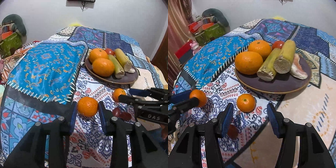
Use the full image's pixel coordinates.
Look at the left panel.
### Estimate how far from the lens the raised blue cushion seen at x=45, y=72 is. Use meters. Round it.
Maybe 0.20 m.

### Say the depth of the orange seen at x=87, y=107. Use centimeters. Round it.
About 12 cm from the camera.

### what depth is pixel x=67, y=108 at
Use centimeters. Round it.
I'd estimate 14 cm.

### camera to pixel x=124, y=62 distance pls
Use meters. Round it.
Depth: 0.21 m.

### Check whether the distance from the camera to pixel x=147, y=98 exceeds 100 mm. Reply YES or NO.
YES

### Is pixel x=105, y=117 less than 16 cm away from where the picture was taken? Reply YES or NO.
YES

